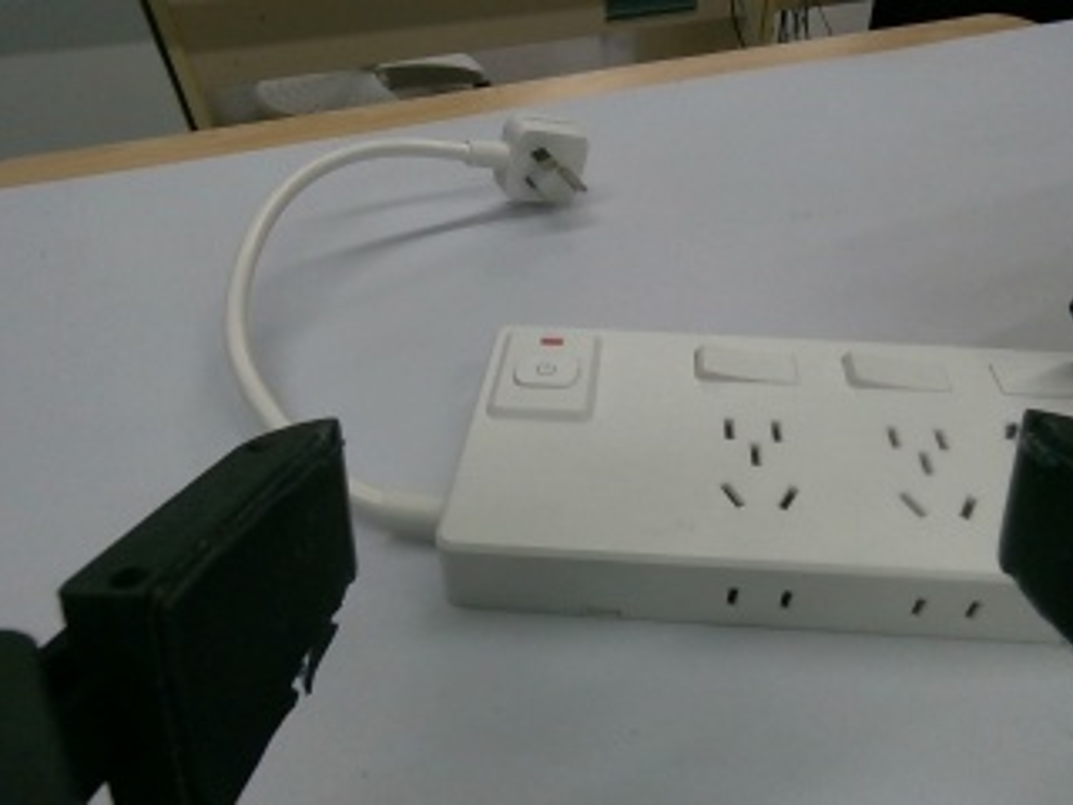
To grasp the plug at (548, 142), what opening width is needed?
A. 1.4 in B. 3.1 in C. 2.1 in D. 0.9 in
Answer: A.
